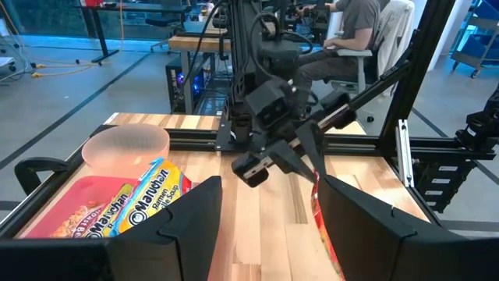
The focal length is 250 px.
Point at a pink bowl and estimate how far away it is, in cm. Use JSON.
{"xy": [120, 151], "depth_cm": 56.2}
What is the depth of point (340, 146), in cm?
64.3
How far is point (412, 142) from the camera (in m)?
0.66
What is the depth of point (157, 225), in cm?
6.3
